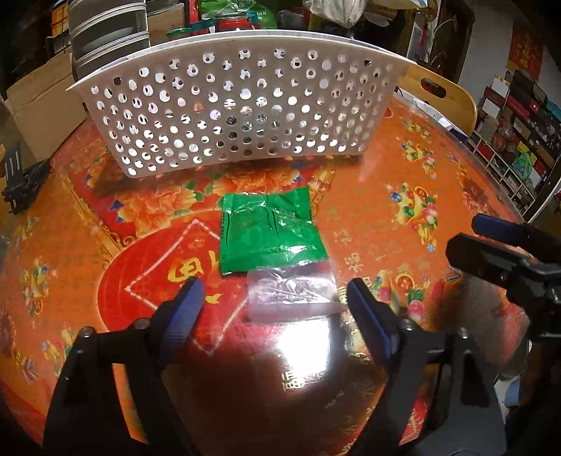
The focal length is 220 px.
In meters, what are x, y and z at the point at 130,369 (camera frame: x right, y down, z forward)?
(-0.046, 0.047, 0.044)

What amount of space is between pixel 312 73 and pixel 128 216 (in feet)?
0.641

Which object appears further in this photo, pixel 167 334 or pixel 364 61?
pixel 364 61

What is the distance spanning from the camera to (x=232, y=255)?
0.444 ft

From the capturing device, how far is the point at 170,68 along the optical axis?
10.2 centimetres

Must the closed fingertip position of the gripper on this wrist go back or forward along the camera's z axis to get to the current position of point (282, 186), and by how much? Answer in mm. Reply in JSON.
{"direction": "forward", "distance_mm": 62}

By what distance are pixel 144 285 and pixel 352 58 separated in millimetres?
224

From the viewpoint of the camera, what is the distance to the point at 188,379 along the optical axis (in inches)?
3.80

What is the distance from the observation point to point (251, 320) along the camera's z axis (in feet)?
0.403

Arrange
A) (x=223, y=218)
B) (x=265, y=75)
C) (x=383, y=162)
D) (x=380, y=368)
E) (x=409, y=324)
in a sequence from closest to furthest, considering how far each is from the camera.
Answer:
(x=409, y=324), (x=380, y=368), (x=265, y=75), (x=223, y=218), (x=383, y=162)

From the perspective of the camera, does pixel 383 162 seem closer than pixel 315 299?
No

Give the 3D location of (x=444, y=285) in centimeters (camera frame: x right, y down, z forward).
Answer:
(14.3, 5.4, 13.5)

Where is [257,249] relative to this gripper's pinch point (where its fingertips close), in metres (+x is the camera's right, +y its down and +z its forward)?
(-0.011, -0.017, 0.005)

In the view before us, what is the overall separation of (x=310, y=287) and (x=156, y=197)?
0.157m

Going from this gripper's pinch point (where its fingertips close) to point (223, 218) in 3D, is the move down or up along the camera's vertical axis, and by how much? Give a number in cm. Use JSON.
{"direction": "up", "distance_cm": 3.7}

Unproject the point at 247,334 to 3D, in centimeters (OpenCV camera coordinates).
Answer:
(-1.6, 6.9, 11.7)

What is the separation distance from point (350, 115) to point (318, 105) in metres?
0.034

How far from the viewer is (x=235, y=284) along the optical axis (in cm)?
13.7

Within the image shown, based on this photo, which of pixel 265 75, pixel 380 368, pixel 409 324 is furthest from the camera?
pixel 265 75

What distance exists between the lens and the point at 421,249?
15.6 cm

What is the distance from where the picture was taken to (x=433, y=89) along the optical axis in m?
0.490

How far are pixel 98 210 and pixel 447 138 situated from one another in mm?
574

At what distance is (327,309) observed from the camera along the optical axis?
121mm

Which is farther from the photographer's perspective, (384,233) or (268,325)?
(384,233)

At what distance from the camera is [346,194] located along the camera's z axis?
190mm

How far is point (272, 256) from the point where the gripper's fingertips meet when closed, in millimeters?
13

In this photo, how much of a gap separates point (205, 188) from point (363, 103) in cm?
16.0
